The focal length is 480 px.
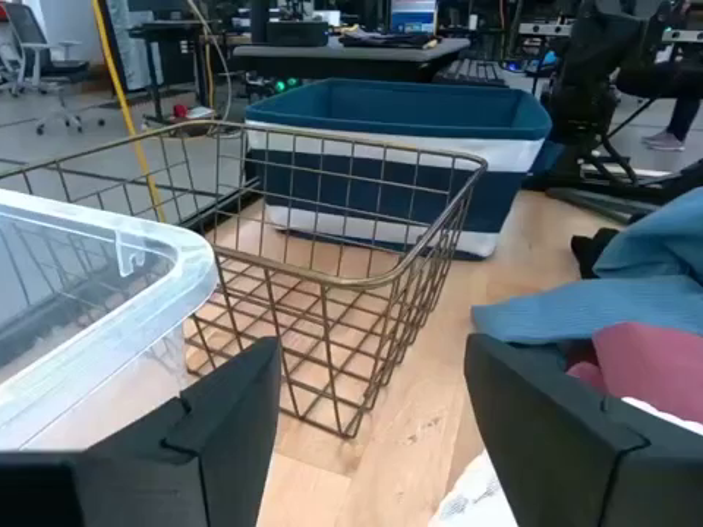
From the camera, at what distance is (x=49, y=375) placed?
0.330 feet

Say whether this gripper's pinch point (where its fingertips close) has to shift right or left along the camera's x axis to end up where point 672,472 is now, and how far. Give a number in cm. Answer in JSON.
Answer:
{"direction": "right", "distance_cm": 3.0}

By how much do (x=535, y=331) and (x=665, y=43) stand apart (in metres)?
0.350

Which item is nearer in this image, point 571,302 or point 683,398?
point 683,398

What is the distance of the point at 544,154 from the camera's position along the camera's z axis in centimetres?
64.7

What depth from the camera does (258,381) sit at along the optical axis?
83 mm

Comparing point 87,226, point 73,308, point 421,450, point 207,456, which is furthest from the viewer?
point 421,450

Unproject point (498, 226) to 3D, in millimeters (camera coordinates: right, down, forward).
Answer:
(136, -35, 449)

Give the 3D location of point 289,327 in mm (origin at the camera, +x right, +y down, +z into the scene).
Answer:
(-48, 49, 365)

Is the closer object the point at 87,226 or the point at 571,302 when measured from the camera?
the point at 87,226

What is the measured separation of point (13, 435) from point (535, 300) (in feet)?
1.040

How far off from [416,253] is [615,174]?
1.879ft

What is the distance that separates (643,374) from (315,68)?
96.6 centimetres

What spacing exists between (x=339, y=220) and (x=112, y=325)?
1.228 ft

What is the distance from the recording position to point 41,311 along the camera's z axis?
0.729ft

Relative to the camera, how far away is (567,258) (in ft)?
1.603

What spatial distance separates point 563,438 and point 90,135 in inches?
195.10

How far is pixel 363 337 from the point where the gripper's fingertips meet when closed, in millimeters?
252

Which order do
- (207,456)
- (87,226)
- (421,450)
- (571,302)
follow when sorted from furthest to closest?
(571,302), (421,450), (87,226), (207,456)

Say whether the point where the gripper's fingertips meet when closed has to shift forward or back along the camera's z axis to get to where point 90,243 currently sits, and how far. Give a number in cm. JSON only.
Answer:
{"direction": "forward", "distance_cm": 7.3}

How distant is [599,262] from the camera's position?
38.4 centimetres

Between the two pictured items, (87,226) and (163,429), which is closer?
(163,429)

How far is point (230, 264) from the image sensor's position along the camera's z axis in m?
0.457

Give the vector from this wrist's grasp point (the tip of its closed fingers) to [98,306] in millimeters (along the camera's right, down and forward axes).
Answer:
(-114, -1, 90)

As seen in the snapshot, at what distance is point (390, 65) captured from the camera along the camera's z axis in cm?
98.8

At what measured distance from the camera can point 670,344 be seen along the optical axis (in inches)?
10.13

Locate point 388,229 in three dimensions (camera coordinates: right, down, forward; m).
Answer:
(0.036, -0.034, 0.473)
